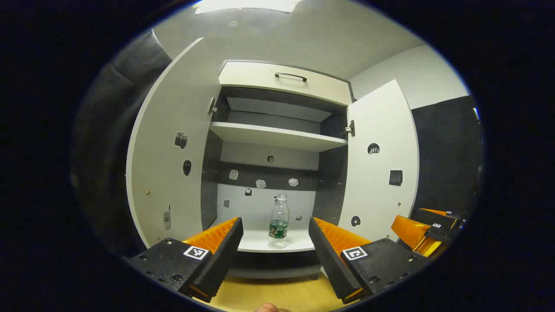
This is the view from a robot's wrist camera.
1. Okay, the open cabinet located at [278, 129] versus point [210, 105]: which one's closer to the camera?
In this photo, of the open cabinet located at [278, 129] and point [210, 105], the one closer to the camera is point [210, 105].
2. For this image, determine the depth of the bottom shelf located at [256, 243].
The z-distance from the camera to the bottom shelf located at [256, 243] is 40.0 centimeters.
3. Give an estimate of the distance between the bottle located at [279, 221] and the open cabinet located at [278, 129].
The 3D distance between the bottle located at [279, 221] and the open cabinet located at [278, 129] comes to 32.0 centimeters.
4. Quick one: point [321, 82] or point [198, 190], which is farther out from the camera?
Given point [198, 190] and point [321, 82], the farther one from the lens is point [321, 82].
5. dist point [164, 130] to point [210, 105]?
The actual distance between point [164, 130] and point [210, 105] is close to 21.5 centimeters.
